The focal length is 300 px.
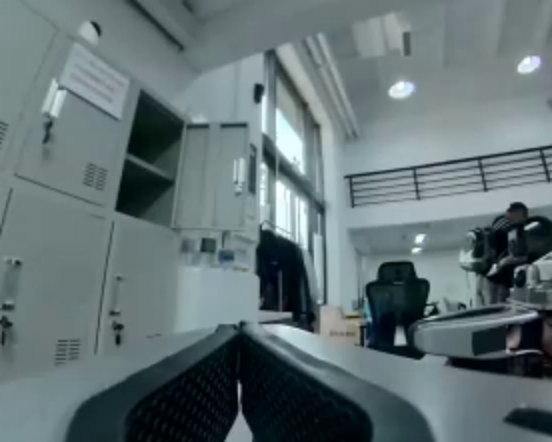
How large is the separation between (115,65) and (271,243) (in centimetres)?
200.6

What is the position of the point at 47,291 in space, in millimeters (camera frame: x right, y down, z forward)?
(-505, 176, 563)

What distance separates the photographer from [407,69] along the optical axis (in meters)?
4.825

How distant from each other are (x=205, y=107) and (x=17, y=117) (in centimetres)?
162.2

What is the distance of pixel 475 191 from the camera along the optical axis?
572.3cm

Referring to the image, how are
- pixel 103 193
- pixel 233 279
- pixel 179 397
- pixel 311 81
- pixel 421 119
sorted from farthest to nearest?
pixel 421 119, pixel 311 81, pixel 233 279, pixel 103 193, pixel 179 397

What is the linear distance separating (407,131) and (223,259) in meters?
6.178

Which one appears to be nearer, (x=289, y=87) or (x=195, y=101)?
(x=195, y=101)

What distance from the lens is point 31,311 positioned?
523 millimetres

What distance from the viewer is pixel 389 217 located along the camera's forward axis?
6214mm

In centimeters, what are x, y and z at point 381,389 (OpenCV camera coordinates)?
(2.7, 4.3, 7.3)

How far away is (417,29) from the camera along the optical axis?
12.901 feet

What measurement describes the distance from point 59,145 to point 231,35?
1.429m

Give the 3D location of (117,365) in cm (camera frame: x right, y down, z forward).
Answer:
(-4.4, 4.3, 7.6)

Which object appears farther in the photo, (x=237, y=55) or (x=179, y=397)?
(x=237, y=55)

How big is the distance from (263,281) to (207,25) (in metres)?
1.941

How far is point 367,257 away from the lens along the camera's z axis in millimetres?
6894

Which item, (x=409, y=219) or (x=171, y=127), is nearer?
(x=171, y=127)

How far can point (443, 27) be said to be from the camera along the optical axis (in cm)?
382.0

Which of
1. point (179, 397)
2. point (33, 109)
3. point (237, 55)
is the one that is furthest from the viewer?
point (237, 55)

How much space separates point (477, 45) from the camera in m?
4.064

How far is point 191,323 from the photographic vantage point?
987 mm

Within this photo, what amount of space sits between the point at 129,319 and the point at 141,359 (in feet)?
2.731
